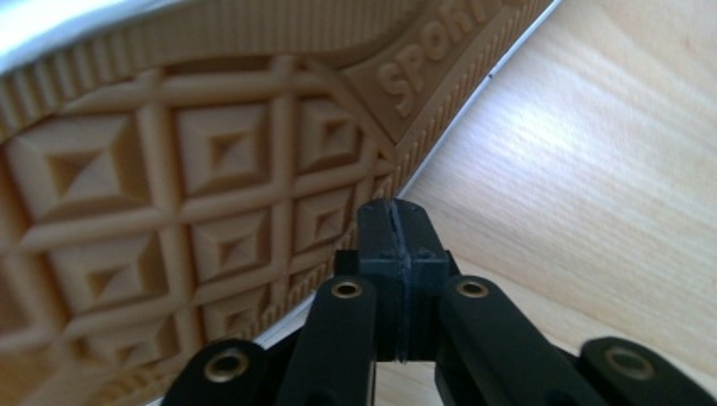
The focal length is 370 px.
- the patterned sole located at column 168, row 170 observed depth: 2.6 in
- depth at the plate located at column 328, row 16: not in the image
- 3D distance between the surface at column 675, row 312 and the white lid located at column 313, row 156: not found
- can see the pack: no
